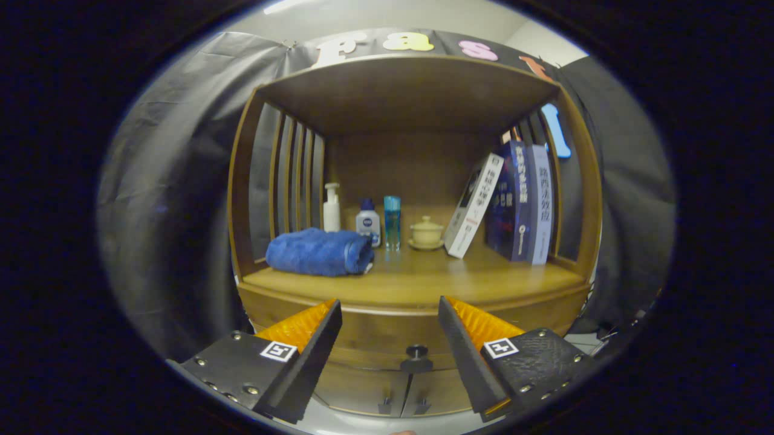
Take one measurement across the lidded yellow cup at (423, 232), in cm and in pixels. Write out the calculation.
Physical size ≈ 7.2 cm
Endpoints: (412, 232), (443, 234)
Apparent size = sqrt((443 - 412)^2 + (234 - 232)^2) = 31 px
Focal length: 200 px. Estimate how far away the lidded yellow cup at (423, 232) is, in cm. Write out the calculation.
Distance from the camera = focal length * physical size / apparent size = 200 * 7.2 / 31 = 46.5 cm
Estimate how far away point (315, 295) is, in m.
0.223
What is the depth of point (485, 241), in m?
0.495
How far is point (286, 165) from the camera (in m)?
0.352
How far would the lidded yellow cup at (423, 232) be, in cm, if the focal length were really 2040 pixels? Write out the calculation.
Distance from the camera = focal length * physical size / apparent size = 2040 * 7.2 / 31 = 473.8 cm
